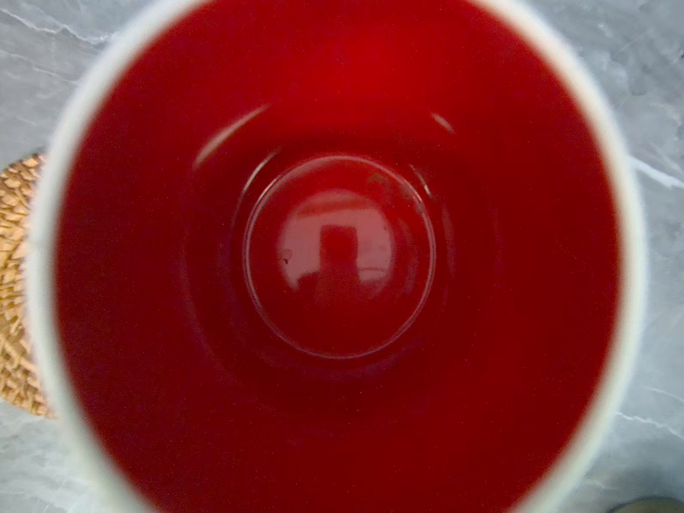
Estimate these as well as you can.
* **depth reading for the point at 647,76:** 14.0 centimeters
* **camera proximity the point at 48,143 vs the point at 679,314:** the point at 48,143
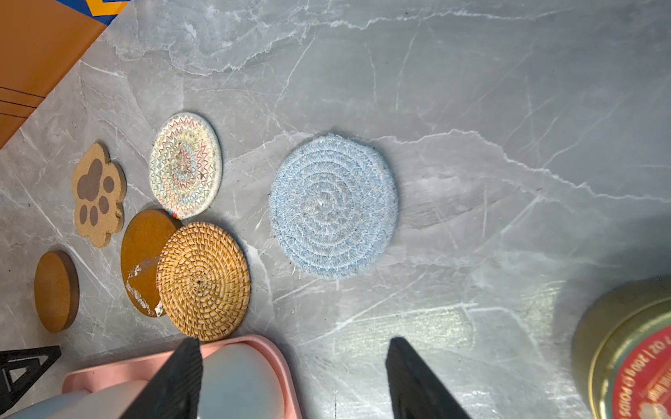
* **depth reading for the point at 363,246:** 22.5 centimeters
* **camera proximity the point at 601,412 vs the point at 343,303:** the point at 601,412
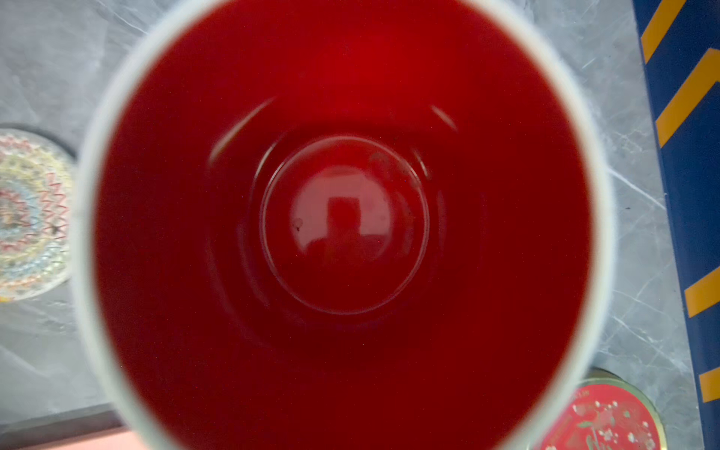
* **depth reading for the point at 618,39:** 20.8 centimeters
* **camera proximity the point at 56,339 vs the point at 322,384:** the point at 322,384
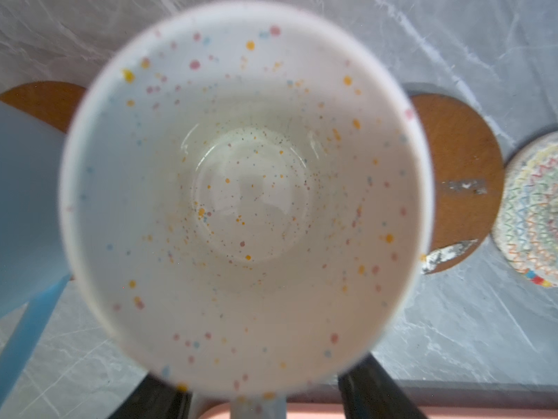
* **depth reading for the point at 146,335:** 6.0 centimeters
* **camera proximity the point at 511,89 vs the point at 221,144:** the point at 221,144
